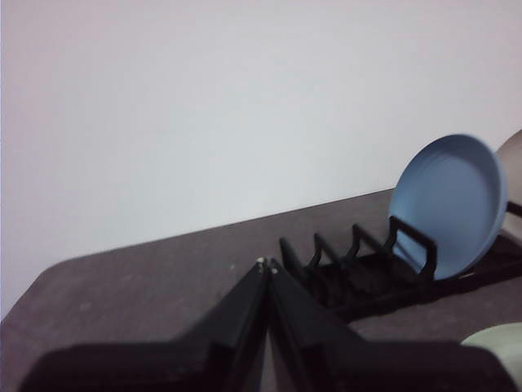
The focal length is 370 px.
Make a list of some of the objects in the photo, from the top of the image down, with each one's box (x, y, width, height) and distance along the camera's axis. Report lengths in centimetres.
blue plate: [389, 135, 118, 144], 50.8 cm
black dish rack: [280, 216, 242, 107], 49.5 cm
beige plate: [462, 323, 60, 67], 36.7 cm

